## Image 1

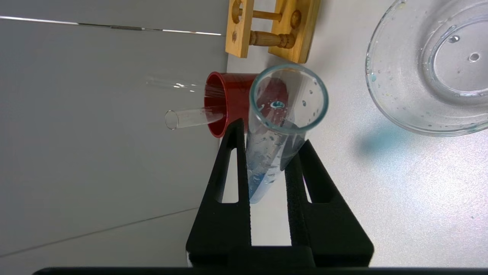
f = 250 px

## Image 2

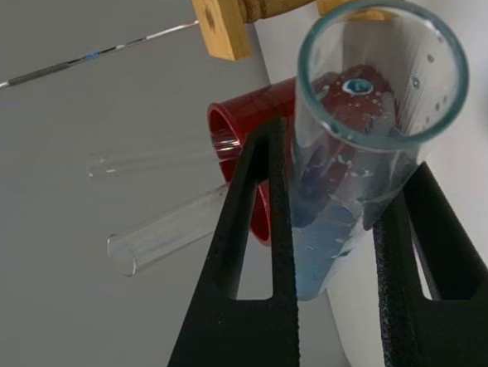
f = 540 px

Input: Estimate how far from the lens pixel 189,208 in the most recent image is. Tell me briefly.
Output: Pixel 189,208 in the most recent image appears at a camera distance of 9.2 inches.
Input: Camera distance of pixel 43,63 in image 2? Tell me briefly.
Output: Pixel 43,63 in image 2 sits 16.1 inches from the camera.
